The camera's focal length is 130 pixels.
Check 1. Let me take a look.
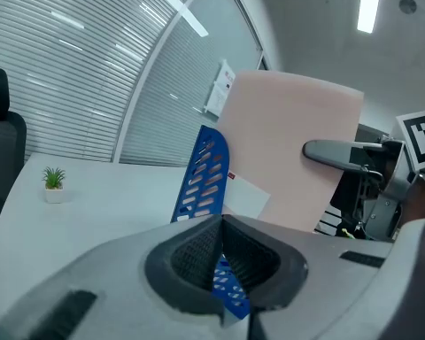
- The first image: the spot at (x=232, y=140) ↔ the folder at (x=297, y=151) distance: 10 cm
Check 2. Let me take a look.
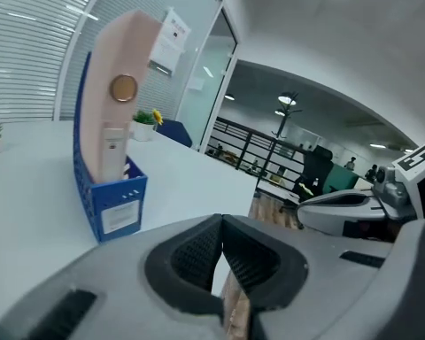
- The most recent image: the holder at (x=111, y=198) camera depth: 16 cm
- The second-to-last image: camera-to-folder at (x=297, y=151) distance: 17 cm
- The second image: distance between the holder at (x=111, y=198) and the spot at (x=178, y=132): 116 cm
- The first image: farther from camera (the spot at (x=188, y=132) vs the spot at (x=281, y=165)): the spot at (x=188, y=132)
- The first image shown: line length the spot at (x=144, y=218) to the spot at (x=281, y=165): 41 cm
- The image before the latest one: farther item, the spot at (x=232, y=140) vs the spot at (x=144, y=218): the spot at (x=144, y=218)
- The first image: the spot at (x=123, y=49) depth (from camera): 43 cm
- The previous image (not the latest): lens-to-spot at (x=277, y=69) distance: 172 cm
